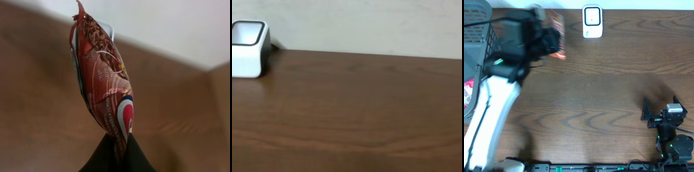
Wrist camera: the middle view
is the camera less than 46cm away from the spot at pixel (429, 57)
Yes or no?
No.

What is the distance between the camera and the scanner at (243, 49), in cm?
45.1cm, roughly.

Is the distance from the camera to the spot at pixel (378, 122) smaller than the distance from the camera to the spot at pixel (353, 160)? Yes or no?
No.

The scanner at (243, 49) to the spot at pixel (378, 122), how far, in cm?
Straight line: 29.3cm.

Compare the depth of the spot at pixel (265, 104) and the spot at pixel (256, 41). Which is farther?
It would be the spot at pixel (256, 41).

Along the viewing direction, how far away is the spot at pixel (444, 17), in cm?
Estimated at 56.6cm.

